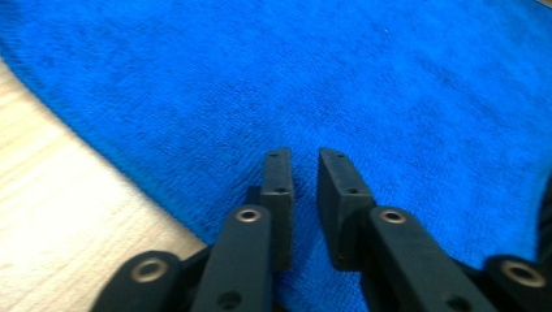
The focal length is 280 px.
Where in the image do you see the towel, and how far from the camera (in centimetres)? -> (391, 78), 16.1 cm
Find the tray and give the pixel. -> Not in view
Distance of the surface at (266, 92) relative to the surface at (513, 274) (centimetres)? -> 10.1
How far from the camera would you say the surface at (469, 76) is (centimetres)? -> 17.9
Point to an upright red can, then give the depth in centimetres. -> No upright red can in this image
